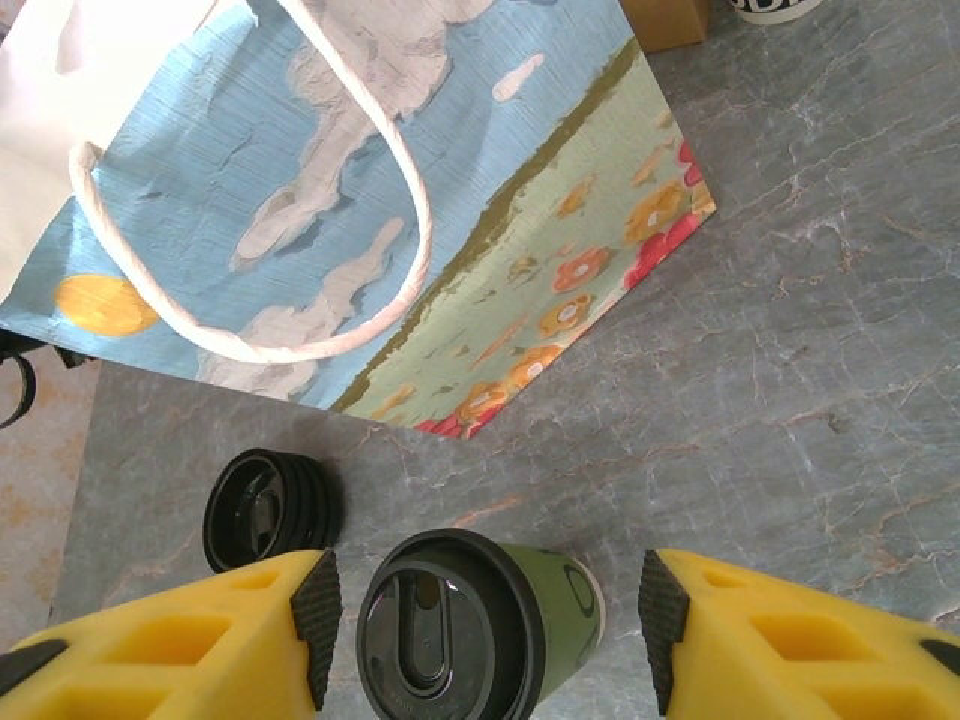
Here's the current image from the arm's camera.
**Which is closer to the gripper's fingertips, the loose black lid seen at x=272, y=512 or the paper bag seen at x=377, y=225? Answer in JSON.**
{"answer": "paper bag"}

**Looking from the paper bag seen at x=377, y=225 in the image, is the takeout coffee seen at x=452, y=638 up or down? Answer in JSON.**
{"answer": "down"}

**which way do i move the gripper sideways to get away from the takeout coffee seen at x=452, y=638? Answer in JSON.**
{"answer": "right"}

